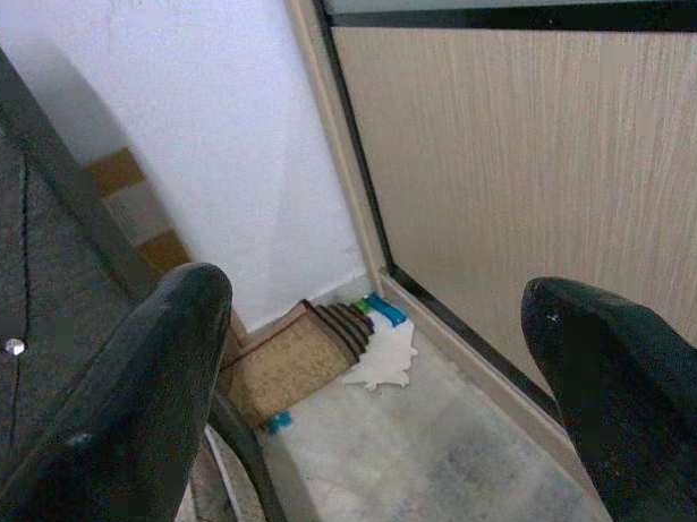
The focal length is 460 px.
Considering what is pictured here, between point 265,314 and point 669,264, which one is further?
point 265,314

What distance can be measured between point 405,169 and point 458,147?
187 mm

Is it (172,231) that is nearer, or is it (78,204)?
(78,204)

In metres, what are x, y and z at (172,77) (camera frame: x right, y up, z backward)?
(-0.320, 0.334, -0.836)

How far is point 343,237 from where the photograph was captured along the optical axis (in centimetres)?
112.0

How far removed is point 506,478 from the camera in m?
0.76

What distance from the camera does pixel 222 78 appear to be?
2.855 feet

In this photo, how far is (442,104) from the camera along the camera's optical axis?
0.60 meters

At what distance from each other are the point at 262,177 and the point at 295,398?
0.47 metres

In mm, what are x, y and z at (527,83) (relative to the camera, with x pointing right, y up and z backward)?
(179, 178, -459)

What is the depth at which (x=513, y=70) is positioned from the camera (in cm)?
46.6

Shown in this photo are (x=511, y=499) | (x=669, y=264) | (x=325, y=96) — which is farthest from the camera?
(x=325, y=96)

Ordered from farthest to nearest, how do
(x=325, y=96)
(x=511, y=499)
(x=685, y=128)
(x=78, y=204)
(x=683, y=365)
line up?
(x=325, y=96) > (x=511, y=499) > (x=78, y=204) > (x=685, y=128) > (x=683, y=365)

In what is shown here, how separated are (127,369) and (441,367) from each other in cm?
95.5

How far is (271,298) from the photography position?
1102 millimetres

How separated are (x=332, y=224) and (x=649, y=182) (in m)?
0.77

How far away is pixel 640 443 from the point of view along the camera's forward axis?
6.6 centimetres

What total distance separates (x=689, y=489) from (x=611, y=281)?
0.48m

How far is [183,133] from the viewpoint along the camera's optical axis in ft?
2.88

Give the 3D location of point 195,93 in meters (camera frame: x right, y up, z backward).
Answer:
(-0.286, 0.314, -0.861)

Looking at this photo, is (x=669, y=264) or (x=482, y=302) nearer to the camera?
(x=669, y=264)

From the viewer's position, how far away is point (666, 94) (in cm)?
34.2

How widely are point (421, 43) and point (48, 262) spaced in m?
0.51
